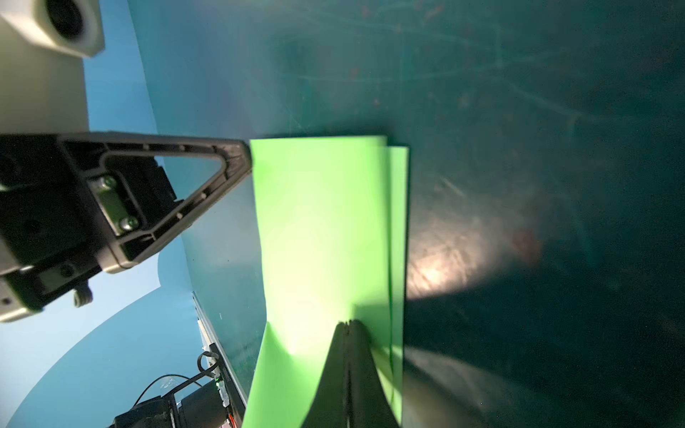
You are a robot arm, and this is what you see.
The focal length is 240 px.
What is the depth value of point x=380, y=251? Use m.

About 0.072m.

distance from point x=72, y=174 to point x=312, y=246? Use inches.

About 4.5in.

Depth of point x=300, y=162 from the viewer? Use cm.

About 9.3cm.

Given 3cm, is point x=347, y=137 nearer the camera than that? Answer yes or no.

No.

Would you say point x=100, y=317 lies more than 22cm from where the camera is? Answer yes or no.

Yes.

